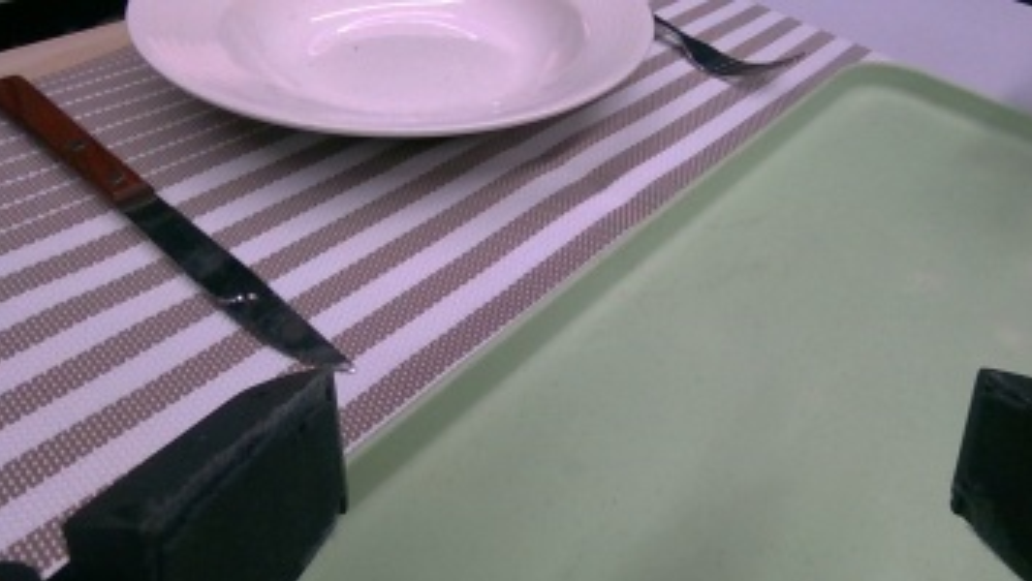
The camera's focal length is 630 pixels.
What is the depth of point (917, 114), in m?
0.313
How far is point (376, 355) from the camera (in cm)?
19.1
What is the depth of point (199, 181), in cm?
23.3
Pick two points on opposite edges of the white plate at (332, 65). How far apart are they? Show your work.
Actual size ~ 16.9 cm
Opposite edges: (155, 68), (632, 68)
Apparent size = 632 - 155 = 477 px
